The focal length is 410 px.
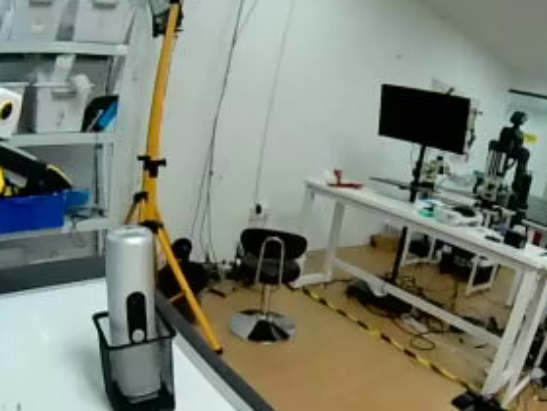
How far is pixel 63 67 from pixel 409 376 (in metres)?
2.255

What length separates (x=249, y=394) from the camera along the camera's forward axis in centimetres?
45.6

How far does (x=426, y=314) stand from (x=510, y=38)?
3.427 m

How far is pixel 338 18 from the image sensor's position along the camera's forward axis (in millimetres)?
3205

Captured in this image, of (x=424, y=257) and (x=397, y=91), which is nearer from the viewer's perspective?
(x=397, y=91)

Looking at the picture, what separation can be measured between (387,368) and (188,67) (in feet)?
7.223

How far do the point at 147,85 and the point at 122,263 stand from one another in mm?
2275

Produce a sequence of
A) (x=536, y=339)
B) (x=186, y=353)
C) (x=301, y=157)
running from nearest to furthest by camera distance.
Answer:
1. (x=186, y=353)
2. (x=536, y=339)
3. (x=301, y=157)

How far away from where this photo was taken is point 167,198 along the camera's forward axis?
2719mm

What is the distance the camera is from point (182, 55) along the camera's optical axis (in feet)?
8.406

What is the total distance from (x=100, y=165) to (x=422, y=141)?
191.9 centimetres

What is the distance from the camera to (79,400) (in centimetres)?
40.4

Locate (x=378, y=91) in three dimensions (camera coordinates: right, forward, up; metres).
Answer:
(0.918, 3.658, 1.086)

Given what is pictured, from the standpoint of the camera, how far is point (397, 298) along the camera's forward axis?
2.765 m

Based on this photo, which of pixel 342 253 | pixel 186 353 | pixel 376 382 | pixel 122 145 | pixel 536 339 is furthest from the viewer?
pixel 342 253

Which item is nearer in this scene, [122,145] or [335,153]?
[122,145]

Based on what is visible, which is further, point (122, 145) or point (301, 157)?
point (301, 157)

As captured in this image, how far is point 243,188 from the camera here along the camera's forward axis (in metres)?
3.071

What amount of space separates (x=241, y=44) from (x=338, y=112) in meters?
1.096

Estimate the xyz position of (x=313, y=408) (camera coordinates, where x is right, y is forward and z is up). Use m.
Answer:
(0.143, 1.556, -0.831)

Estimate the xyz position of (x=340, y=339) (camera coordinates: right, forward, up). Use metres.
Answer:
(0.363, 2.170, -0.737)

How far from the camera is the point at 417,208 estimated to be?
2.199 metres

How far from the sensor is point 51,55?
1668mm
